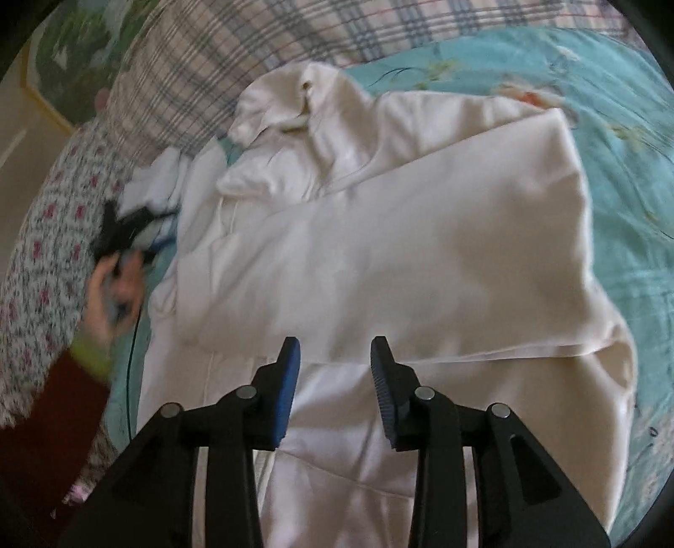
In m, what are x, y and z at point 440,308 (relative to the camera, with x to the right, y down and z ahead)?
(0.066, 0.019, 0.152)

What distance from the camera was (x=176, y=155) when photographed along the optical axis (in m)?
0.533

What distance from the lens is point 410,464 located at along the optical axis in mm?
108

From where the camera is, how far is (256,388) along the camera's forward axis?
8.0 centimetres

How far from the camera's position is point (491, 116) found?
7.20 inches

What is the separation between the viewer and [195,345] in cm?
25.3

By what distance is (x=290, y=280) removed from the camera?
239 millimetres

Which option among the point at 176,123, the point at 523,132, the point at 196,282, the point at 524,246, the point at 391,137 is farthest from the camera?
the point at 176,123

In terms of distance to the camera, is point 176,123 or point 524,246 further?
point 176,123

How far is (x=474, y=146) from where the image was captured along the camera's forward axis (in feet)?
0.622

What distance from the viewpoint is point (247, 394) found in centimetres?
7.7

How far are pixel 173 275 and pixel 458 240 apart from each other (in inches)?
15.13

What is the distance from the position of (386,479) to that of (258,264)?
22.3cm

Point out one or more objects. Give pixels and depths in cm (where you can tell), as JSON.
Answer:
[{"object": "large cream-white hooded garment", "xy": [379, 253], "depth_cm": 21.4}, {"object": "plaid blanket", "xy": [253, 51]}, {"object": "teal floral bedsheet", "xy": [611, 127]}, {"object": "floral-patterned fabric", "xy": [46, 228]}]

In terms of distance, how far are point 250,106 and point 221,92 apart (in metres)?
0.120

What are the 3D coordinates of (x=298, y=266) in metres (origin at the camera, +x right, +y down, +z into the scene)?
(-0.035, -0.011, 0.245)

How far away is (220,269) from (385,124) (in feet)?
0.790

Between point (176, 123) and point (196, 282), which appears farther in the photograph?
point (176, 123)
